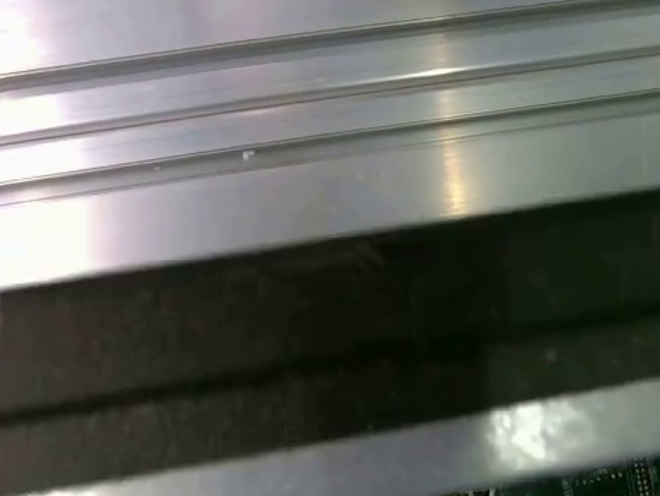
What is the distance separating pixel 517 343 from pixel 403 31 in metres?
0.20

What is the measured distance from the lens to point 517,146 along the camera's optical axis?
0.711 feet

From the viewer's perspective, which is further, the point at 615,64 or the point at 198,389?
the point at 615,64

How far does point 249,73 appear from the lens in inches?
8.36

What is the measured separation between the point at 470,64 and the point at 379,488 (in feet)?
0.68

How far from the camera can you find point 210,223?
0.20 metres

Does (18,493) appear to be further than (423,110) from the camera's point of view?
No

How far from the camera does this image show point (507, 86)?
0.730 ft

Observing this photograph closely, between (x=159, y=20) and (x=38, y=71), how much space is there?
48 millimetres

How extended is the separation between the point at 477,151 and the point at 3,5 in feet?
0.60

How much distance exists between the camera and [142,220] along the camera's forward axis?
0.660 feet

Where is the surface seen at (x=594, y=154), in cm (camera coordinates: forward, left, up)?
(21.6, -9.7, 3.4)

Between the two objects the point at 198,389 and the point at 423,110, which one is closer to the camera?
the point at 198,389

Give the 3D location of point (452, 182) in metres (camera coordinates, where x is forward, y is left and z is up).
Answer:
(0.211, -0.044, 0.023)

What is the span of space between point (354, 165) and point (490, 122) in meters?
0.06

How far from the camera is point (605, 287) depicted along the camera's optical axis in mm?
40

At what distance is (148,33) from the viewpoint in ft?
0.69

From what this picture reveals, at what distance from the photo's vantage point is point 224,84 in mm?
211

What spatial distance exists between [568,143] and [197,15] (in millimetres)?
146

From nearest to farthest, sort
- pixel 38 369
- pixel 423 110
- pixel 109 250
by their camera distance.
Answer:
pixel 38 369 → pixel 109 250 → pixel 423 110

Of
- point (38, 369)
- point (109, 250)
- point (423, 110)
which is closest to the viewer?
point (38, 369)

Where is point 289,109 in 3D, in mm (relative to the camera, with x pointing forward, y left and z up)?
(214, 15, 51)

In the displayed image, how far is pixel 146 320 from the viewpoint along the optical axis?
0.120 ft
